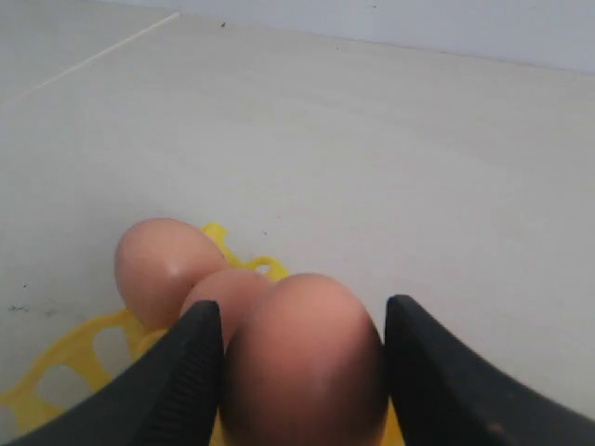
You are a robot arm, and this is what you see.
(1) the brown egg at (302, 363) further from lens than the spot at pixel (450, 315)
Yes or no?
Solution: no
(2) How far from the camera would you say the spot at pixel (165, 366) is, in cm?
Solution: Roughly 8.5 cm from the viewpoint.
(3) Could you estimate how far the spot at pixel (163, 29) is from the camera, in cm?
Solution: 59.7 cm from the camera.
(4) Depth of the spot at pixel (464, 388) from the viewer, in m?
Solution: 0.075 m.
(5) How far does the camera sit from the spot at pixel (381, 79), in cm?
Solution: It's 37.0 cm away.
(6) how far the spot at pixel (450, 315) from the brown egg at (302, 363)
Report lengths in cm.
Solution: Roughly 12.6 cm.
